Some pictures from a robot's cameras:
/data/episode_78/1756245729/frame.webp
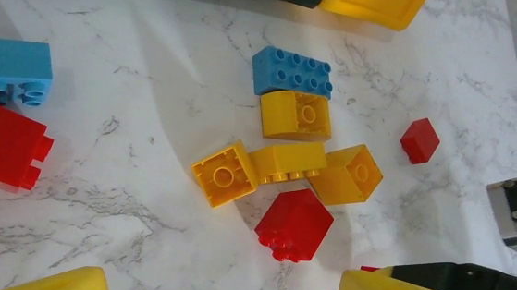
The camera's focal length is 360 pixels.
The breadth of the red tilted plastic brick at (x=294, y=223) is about 42 millimetres.
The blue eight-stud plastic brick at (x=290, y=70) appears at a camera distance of 273 millimetres.
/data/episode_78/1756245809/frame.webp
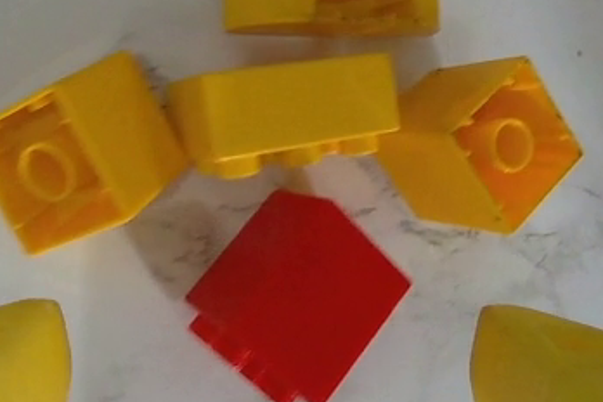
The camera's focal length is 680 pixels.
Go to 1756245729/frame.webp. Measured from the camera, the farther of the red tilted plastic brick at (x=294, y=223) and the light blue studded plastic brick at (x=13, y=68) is the red tilted plastic brick.
